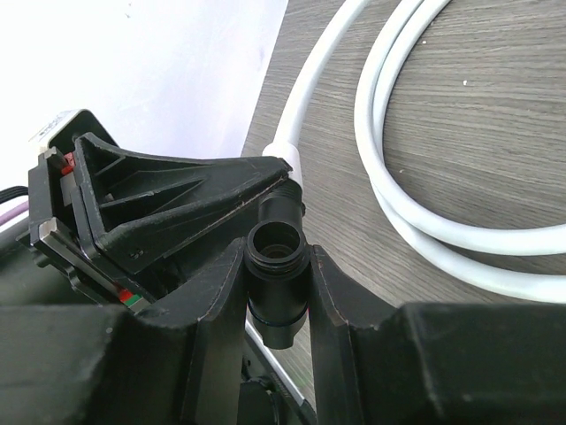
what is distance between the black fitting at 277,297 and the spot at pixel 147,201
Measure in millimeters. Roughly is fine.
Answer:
70
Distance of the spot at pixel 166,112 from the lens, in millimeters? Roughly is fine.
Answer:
486
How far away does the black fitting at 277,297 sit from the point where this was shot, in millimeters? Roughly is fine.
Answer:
127
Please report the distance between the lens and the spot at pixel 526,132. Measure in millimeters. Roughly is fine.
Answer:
199
